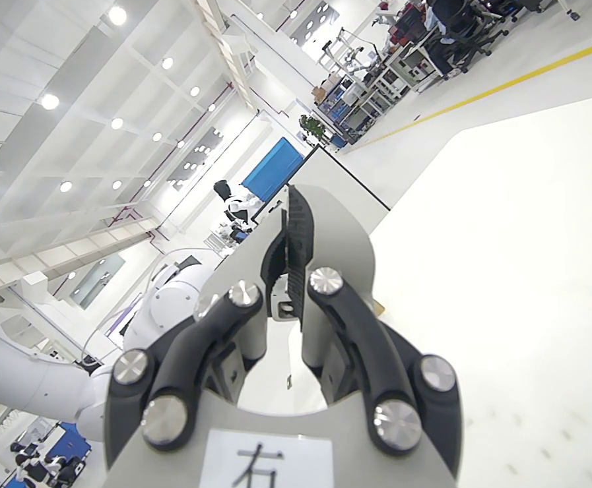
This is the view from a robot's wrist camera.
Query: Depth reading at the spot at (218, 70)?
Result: 620 centimeters
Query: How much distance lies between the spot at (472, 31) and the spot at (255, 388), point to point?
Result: 478 centimeters
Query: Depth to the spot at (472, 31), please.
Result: 382 centimeters
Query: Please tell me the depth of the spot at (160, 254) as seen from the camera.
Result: 691 centimeters
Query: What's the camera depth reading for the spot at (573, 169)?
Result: 34 centimeters
